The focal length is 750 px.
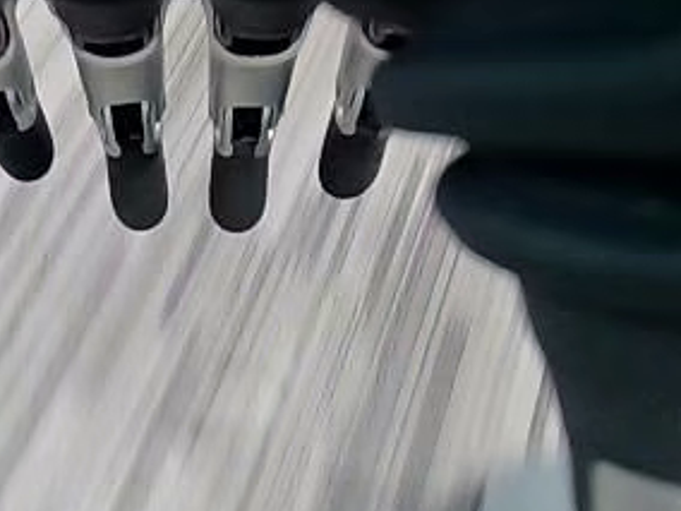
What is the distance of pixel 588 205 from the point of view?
0.07 metres

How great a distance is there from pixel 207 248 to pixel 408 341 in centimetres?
20.6

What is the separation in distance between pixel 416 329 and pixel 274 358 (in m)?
0.15

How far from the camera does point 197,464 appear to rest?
0.56 meters

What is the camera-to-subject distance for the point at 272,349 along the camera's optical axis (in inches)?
24.64

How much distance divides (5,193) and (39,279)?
0.241 feet

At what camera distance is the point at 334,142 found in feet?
0.54

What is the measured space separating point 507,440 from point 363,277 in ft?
0.67

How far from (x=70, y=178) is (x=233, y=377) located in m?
0.21

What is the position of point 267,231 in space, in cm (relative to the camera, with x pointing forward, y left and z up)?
(65.5, 6.4, 2.1)

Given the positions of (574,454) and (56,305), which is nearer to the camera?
(574,454)

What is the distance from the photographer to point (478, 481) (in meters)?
0.69

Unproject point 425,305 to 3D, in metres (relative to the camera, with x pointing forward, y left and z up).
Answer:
(0.719, -0.076, -0.048)

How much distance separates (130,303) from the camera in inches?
22.61

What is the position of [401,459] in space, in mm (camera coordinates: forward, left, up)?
(659, -52, -178)

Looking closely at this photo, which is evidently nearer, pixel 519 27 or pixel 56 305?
pixel 519 27

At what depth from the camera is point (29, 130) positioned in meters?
0.15

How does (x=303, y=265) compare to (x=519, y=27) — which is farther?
(x=303, y=265)

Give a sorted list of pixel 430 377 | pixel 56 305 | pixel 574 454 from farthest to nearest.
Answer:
pixel 430 377 > pixel 56 305 > pixel 574 454

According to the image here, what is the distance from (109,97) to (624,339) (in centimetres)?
11.6

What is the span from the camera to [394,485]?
64.7cm

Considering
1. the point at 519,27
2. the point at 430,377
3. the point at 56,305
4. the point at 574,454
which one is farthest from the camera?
the point at 430,377

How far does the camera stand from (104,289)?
567 millimetres
